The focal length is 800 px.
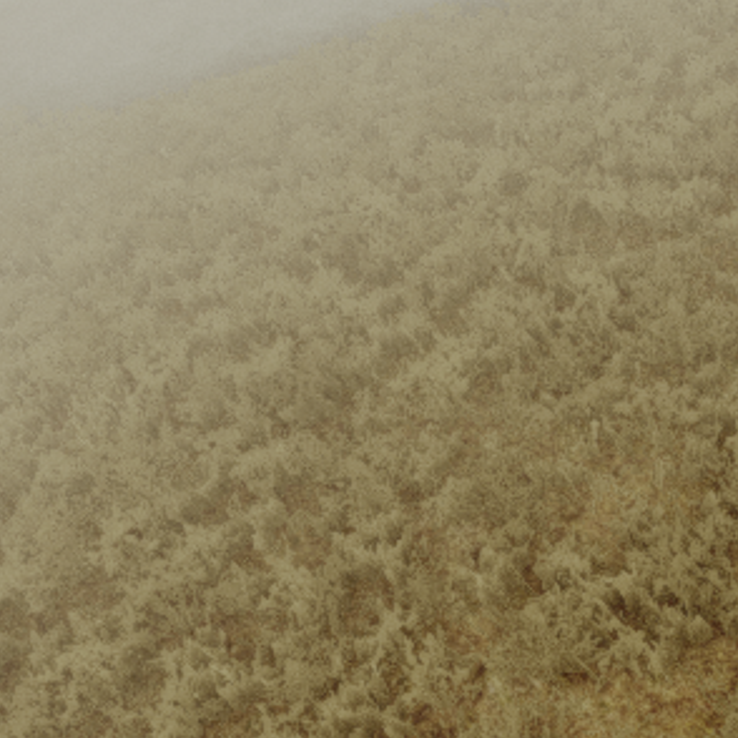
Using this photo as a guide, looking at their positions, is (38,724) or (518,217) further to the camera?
(518,217)

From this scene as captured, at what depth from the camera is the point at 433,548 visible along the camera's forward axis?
6.31m

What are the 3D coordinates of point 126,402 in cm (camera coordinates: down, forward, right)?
(25, 814, -230)

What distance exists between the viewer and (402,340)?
7714 mm

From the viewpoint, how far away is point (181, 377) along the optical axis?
8.47 meters

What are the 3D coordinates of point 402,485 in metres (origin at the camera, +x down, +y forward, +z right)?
(0.86, 6.62, 0.29)

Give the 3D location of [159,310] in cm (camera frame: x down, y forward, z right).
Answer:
(-76, 975, -244)

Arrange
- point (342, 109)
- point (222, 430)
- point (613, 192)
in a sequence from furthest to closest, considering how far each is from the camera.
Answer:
point (342, 109), point (613, 192), point (222, 430)

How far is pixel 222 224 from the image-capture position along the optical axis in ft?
33.2

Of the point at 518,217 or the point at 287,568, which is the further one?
the point at 518,217

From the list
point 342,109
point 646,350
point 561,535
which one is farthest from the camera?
point 342,109

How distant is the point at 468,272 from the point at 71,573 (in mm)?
4269

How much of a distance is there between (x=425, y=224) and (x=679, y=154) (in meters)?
2.84

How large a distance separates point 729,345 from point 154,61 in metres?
14.3

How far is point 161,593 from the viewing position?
20.8 ft

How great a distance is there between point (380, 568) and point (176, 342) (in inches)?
149

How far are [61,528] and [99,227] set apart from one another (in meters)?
5.07

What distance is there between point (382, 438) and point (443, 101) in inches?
201

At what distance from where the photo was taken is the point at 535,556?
597 centimetres

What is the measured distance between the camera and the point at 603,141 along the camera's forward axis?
883cm

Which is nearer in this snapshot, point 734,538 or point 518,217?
point 734,538

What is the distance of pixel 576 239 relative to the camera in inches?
313

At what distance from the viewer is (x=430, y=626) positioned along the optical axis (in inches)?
233
